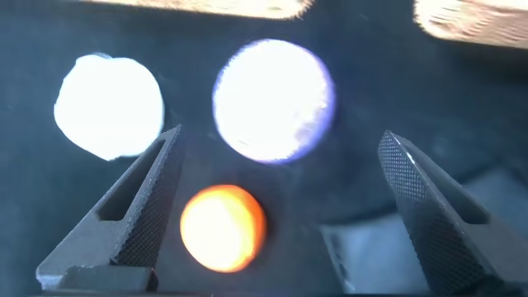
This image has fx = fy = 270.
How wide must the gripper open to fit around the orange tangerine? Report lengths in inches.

3.0 in

